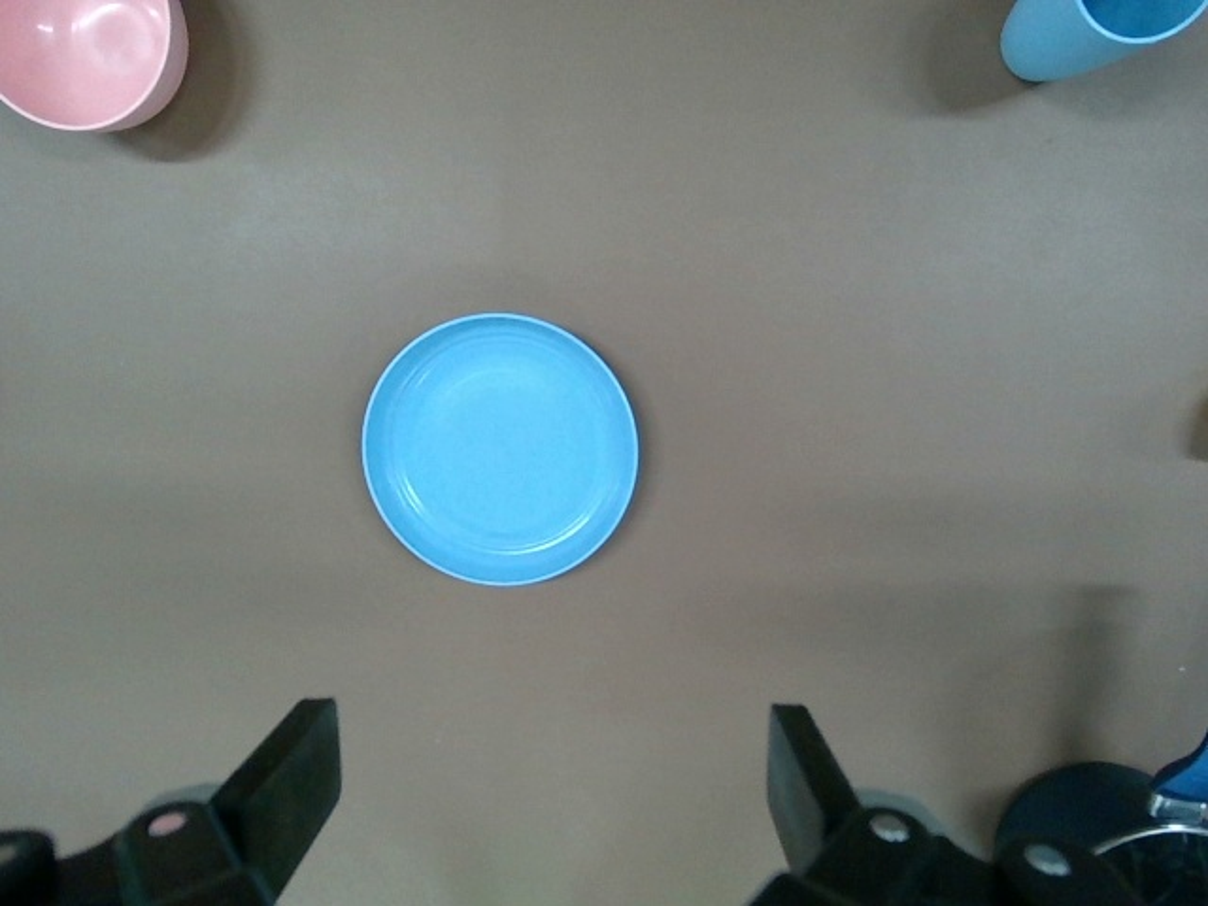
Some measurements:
The image puts the blue plate at a depth of 0.548 m.
The span of the blue plate from edge to edge is 0.203 m.
